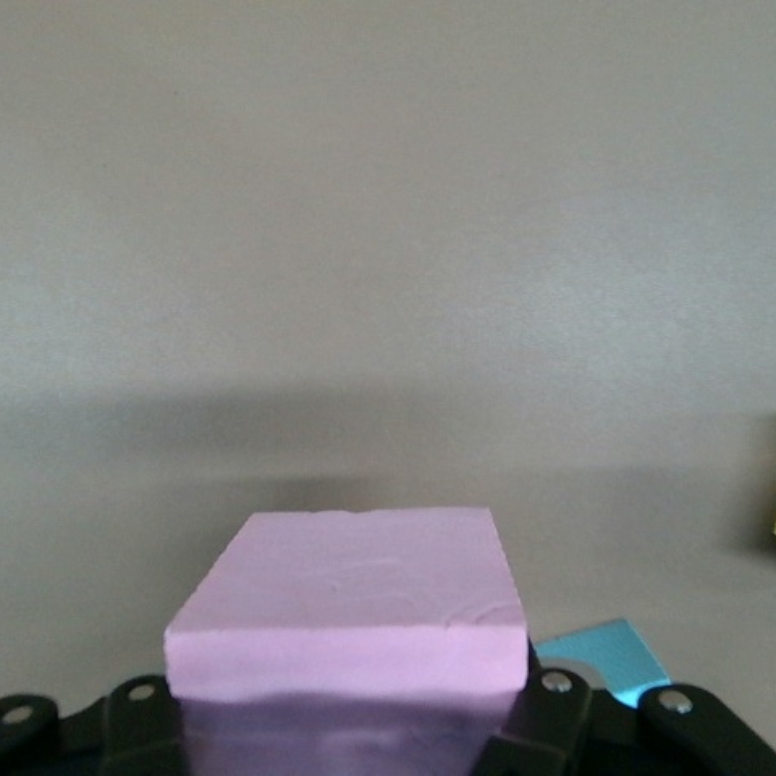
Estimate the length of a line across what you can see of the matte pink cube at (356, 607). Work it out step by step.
Actual size ≈ 6.2 cm
Edges: (183, 607), (521, 607)
Size in the image = 521 - 183 = 338 px
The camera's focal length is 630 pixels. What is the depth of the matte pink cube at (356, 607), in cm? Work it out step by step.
Distance = focal length · actual size / size in the image = 630 · 6.2 / 338 = 11.6 cm
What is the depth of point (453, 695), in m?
0.107
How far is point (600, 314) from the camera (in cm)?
28.1
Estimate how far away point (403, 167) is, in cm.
28.3
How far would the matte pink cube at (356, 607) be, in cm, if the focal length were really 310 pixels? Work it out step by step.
Distance = focal length · actual size / size in the image = 310 · 6.2 / 338 = 5.7 cm
